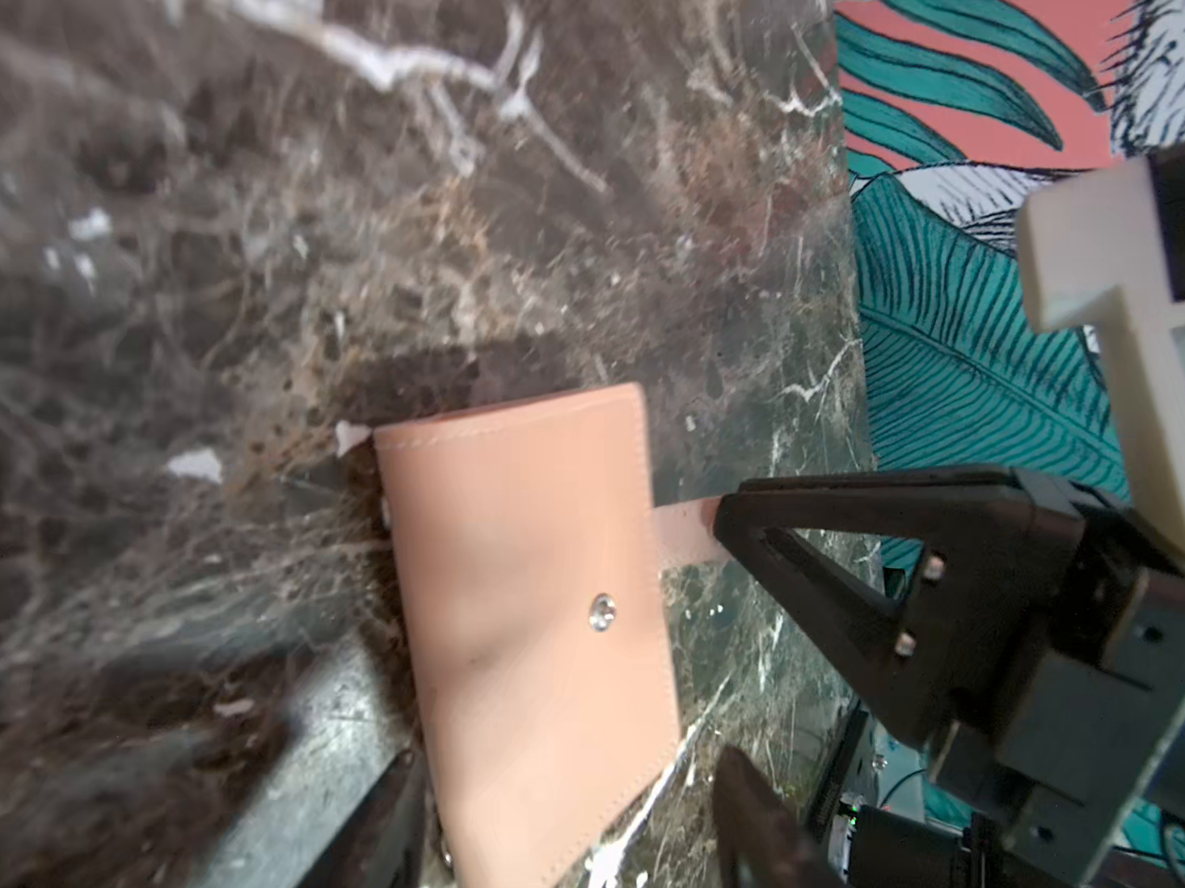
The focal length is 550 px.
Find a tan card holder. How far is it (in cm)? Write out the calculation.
Pixel: (517, 488)
Opposite edges: (506, 406), (581, 856)
Size in the image = √((581 - 506)² + (856 - 406)²) = 456 px
Real size ≈ 10.4 cm
Depth = focal length · real size / size in the image = 550 · 10.4 / 456 = 12.5 cm
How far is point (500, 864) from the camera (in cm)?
11.8
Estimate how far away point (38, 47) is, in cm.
8.0
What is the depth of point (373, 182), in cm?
12.0
